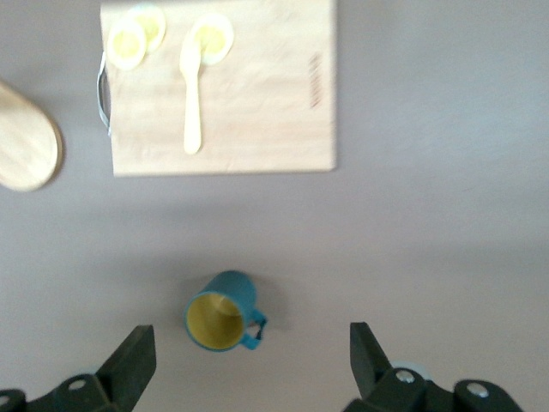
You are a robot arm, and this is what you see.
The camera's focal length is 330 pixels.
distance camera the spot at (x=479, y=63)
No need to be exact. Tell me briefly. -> The depth at the spot at (x=479, y=63) is 0.43 meters.
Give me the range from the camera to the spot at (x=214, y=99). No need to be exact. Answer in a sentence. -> In this image, the depth of the spot at (x=214, y=99) is roughly 0.46 meters.
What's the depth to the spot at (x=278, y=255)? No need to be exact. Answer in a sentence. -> From the lens, the spot at (x=278, y=255) is about 0.49 meters away.
